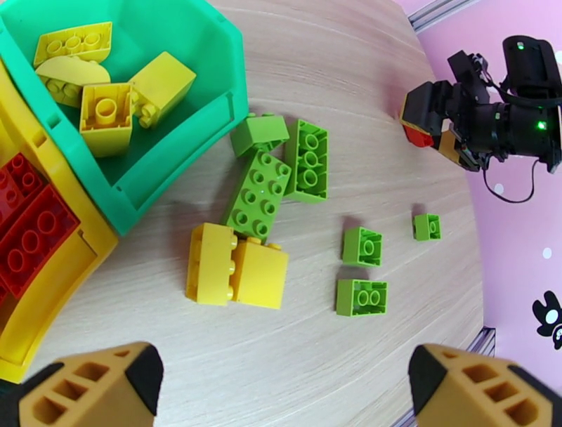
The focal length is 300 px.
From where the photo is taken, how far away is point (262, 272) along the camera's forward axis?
0.615ft

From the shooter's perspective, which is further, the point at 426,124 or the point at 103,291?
the point at 426,124

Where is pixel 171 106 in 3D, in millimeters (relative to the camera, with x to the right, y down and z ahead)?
(-78, -78, 184)

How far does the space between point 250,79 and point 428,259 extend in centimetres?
29.9

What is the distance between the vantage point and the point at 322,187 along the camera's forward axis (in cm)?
23.8

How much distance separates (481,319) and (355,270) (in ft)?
1.260

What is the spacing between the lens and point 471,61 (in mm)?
265

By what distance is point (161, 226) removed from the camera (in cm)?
18.6

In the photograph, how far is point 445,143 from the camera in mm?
346

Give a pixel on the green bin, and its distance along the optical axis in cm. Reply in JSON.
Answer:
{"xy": [185, 141], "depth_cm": 16.3}

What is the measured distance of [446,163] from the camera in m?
0.417

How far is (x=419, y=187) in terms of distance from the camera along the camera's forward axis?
0.355 metres

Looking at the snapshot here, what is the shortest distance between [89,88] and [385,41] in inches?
17.13

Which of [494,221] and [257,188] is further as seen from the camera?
[494,221]

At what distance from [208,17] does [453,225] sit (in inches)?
16.58

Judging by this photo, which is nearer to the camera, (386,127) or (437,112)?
(437,112)

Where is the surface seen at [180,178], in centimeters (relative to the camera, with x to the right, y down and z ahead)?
(-7.2, -2.9, 19.9)

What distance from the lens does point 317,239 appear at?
25.3cm

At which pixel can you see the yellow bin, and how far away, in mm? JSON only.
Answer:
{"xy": [67, 281], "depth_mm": 119}
